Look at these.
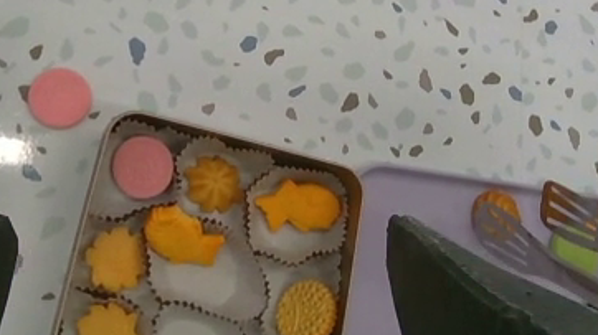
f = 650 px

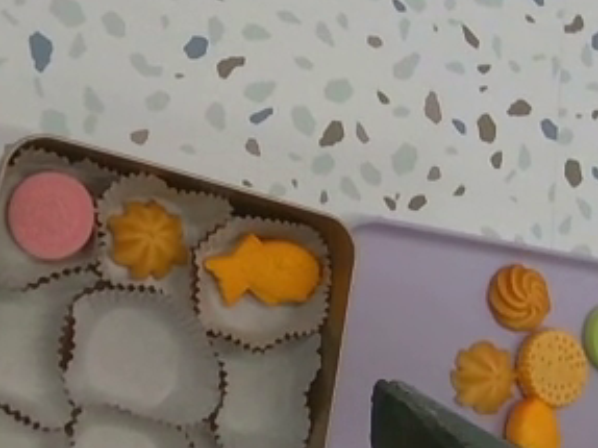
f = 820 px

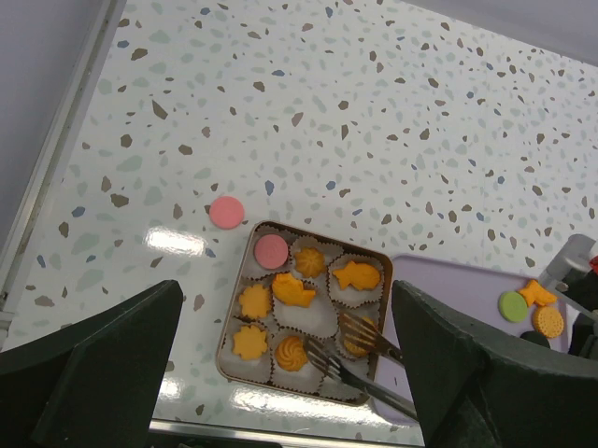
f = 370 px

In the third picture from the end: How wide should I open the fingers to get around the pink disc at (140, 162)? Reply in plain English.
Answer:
0.043 metres wide.
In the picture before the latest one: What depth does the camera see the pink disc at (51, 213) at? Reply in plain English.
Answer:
I'd estimate 0.405 metres.
